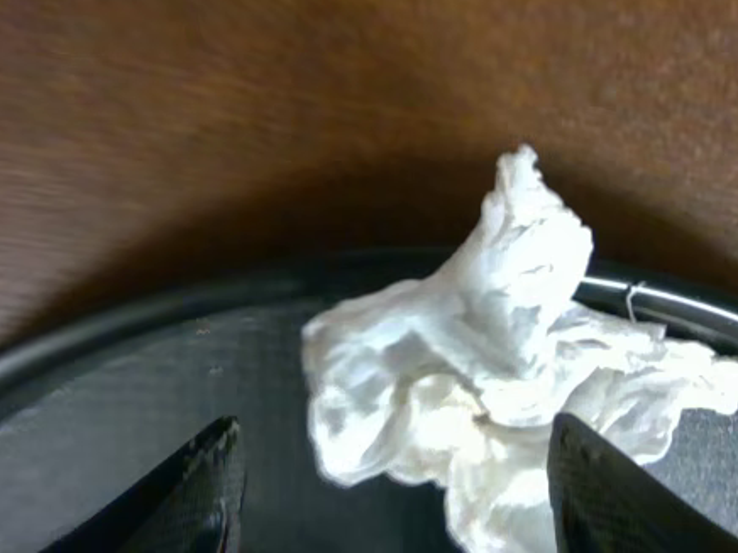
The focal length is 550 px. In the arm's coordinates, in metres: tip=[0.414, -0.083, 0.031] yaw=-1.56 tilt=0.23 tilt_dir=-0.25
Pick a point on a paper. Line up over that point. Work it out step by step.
Paper: pixel (451, 359)
Spot straight below the gripper: (392, 413)
Offset right in the image: about 0.011 m
Offset up in the image: about 0.011 m
Image right, in the arm's axes = (cos(yaw), sin(yaw)) = (cos(-1.56), sin(-1.56)) = (0.011, -1.000)
Image up, in the arm's axes = (-sin(yaw), cos(yaw)) = (1.000, 0.011)
Move = offset right * image right + offset up * image up = 0.011 * (0.011, -1.000) + 0.011 * (1.000, 0.011) = (0.011, -0.011) m
Target = tip + move = (0.414, -0.083) + (0.011, -0.011) = (0.425, -0.094) m
Length of the move = sqrt(0.011^2 + (-0.011)^2) = 0.016 m
Lined up before moving (within 0.02 m)? 0.016 < 0.02, so yes
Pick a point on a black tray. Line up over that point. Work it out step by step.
Black tray: pixel (17, 445)
Spot straight below the gripper: (392, 413)
Offset right in the image: about -0.089 m
Offset up in the image: about -0.022 m
Image right, in the arm's axes = (cos(yaw), sin(yaw)) = (cos(-1.56), sin(-1.56)) = (0.011, -1.000)
Image up, in the arm's axes = (-sin(yaw), cos(yaw)) = (1.000, 0.011)
Move = offset right * image right + offset up * image up = -0.089 * (0.011, -1.000) + (-0.022) * (1.000, 0.011) = (-0.023, 0.089) m
Target = tip + move = (0.414, -0.083) + (-0.023, 0.089) = (0.391, 0.006) m
Length of the move = sqrt((-0.023)^2 + 0.089^2) = 0.092 m
Lined up before moving (within 0.02 m)? 0.092 >= 0.02, so no
